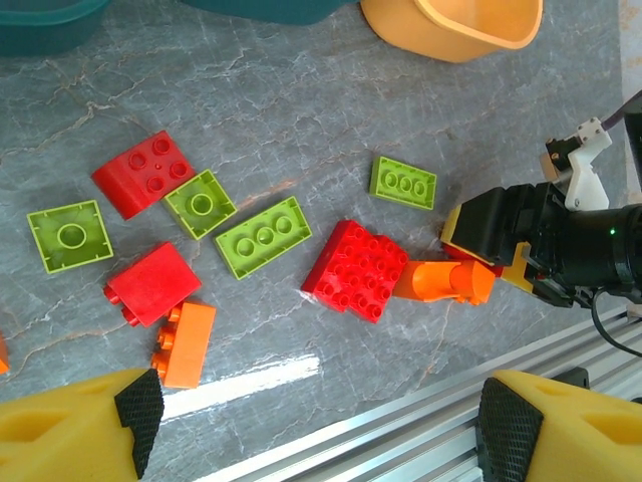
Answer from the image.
Would the orange long lego located at 426,281 be right of centre in a horizontally flipped copy of this image?
a: no
b: yes
a
When shrinking the frame from the left edge only, which survives the crop longest, the orange long lego located at 426,281 or the orange brick located at 184,338?
a: the orange brick
b: the orange long lego
b
For which would a laser rangefinder at the camera measure a longer light flight time: the orange long lego located at 426,281 or the orange brick located at 184,338?
a: the orange brick
b: the orange long lego
b
